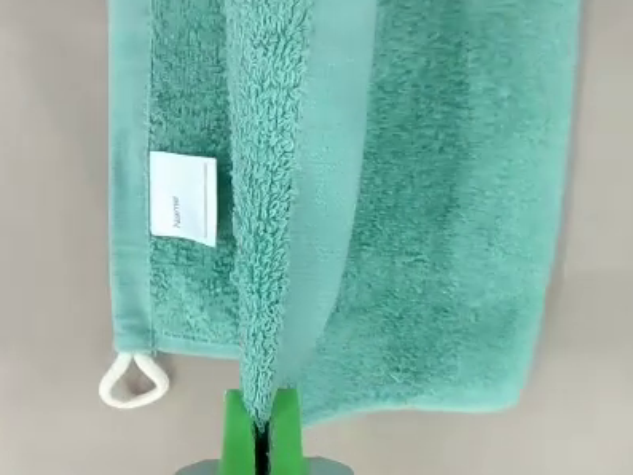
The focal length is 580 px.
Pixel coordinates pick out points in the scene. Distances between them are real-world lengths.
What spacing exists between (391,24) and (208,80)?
0.216 ft

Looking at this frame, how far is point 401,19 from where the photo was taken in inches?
7.33

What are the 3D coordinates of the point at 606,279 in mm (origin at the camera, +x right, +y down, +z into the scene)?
(116, 15, 212)

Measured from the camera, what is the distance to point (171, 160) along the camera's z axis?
204 mm

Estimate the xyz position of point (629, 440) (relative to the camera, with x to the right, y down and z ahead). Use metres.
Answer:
(0.148, 0.091, 0.232)

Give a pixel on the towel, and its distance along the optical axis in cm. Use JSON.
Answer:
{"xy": [424, 120], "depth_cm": 19.6}

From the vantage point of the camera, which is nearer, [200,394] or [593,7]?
[593,7]

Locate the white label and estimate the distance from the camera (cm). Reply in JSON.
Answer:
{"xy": [180, 200], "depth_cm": 20.8}

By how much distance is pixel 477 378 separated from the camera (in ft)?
0.733

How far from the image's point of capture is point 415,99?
0.194 m

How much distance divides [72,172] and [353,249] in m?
0.112

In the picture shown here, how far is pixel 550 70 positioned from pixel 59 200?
192mm

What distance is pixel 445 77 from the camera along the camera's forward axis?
0.630ft

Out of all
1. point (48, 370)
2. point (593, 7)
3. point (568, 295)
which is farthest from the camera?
point (48, 370)

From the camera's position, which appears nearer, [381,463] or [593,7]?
[593,7]

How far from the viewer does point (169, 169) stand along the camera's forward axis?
0.673ft

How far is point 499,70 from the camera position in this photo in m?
0.191

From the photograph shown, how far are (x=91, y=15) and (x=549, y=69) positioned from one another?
16.7cm

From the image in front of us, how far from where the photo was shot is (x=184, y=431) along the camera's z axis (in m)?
0.240
